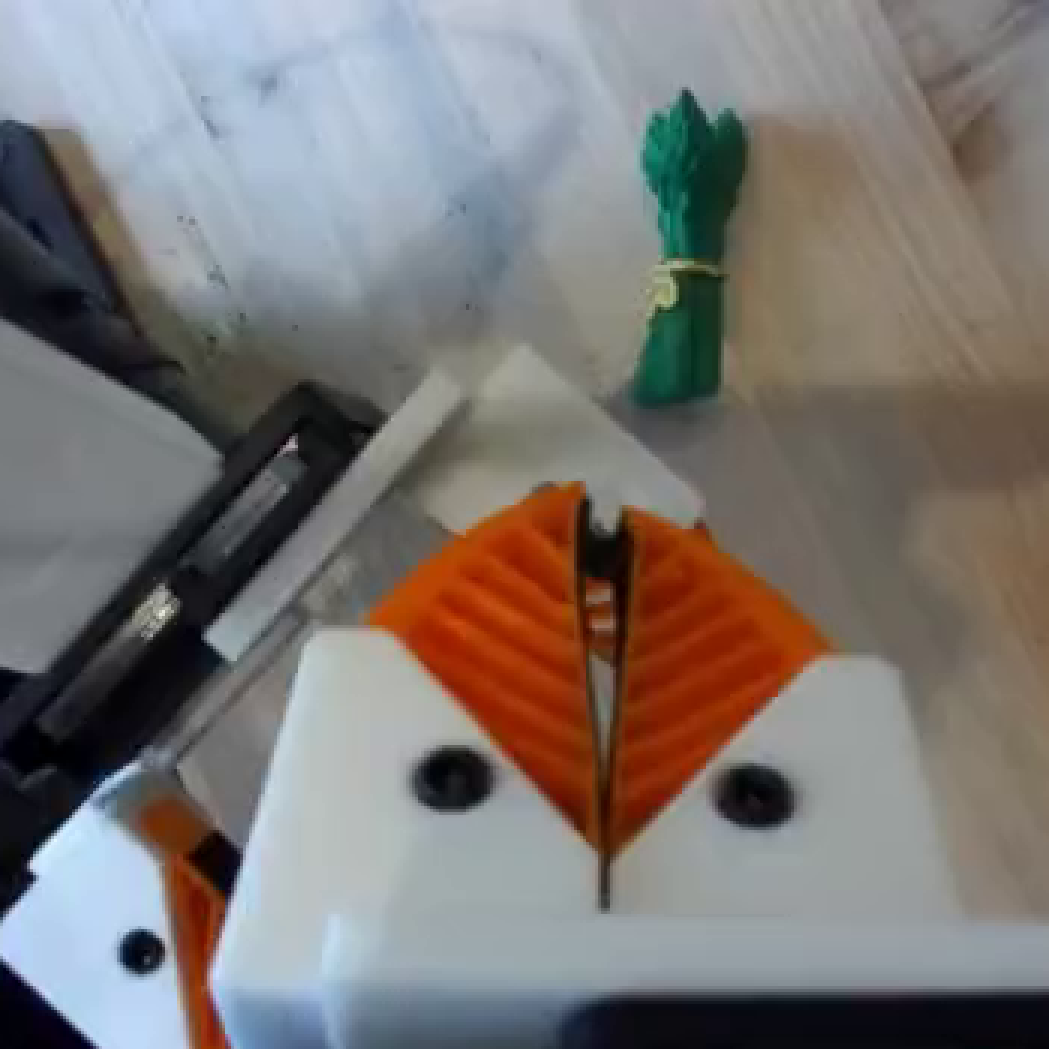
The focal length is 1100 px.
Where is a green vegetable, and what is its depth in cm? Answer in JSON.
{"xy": [689, 247], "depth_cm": 36.6}
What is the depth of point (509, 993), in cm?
9.8
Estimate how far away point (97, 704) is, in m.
0.222
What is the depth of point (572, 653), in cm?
14.5
